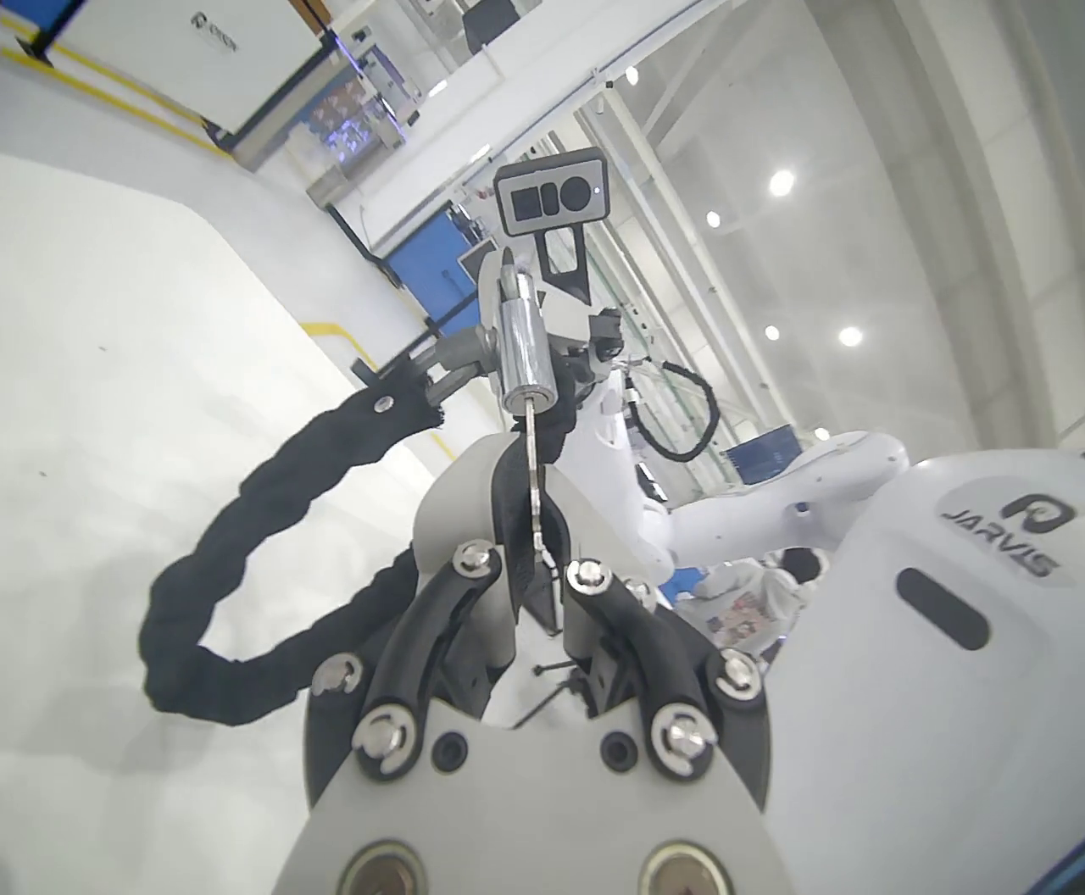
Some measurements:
| required jaw opening for the silver cylinder near (x=521, y=330) (cm) | 1.6 |
| the silver cylinder near (x=521, y=330) vs the black sleeve near (x=352, y=424) nearer | silver cylinder |
